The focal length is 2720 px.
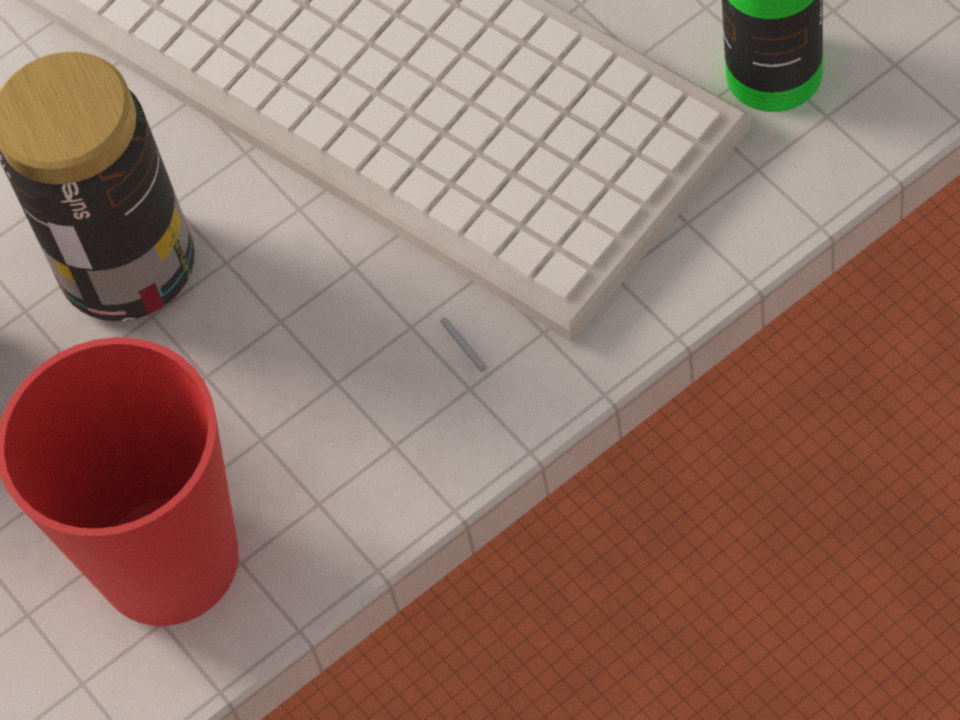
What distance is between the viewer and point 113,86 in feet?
3.544

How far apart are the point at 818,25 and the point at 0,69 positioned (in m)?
0.375

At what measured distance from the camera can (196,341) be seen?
116.4 centimetres

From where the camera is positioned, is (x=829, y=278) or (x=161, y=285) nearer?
(x=161, y=285)

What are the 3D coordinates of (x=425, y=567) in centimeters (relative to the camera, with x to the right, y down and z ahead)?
(-2.2, 8.5, 111.1)

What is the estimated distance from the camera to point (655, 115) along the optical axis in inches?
46.25

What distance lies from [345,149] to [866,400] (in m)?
0.939

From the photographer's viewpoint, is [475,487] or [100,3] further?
[100,3]

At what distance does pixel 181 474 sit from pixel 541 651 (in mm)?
900

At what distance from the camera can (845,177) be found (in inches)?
46.01

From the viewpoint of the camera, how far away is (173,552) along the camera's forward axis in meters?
1.033

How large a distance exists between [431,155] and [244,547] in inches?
7.56

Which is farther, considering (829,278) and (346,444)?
(829,278)

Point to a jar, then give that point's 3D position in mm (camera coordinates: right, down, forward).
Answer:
(94, 186), at (-153, -69, 1080)

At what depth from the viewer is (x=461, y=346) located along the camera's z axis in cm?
114.6

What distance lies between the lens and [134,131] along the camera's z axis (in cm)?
108.9

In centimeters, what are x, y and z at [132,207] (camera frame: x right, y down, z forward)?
(-14.1, -6.2, 110.3)

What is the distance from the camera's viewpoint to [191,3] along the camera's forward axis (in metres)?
1.231
